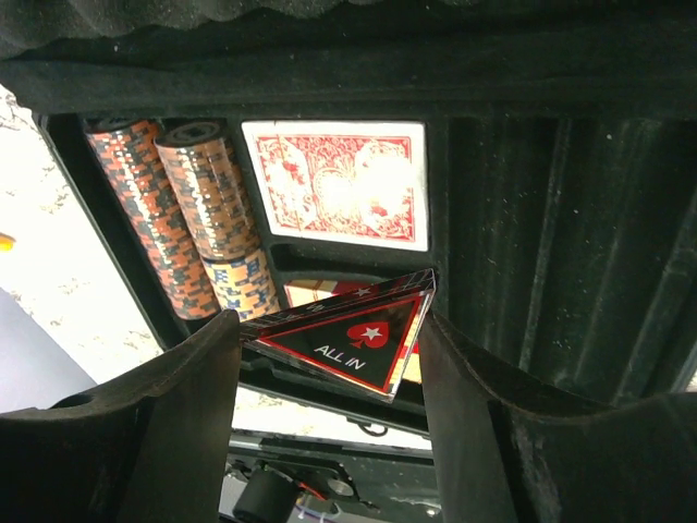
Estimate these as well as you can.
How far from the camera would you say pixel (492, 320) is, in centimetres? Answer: I'd say 23.8 centimetres.
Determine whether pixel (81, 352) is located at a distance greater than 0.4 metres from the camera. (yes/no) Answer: Yes.
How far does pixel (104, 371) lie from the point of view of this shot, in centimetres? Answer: The depth is 54.2 centimetres.
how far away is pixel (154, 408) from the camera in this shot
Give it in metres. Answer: It's 0.070 metres away.
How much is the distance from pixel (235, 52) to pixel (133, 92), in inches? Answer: Roughly 2.0 inches.
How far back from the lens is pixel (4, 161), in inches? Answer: Depth: 13.5 inches.
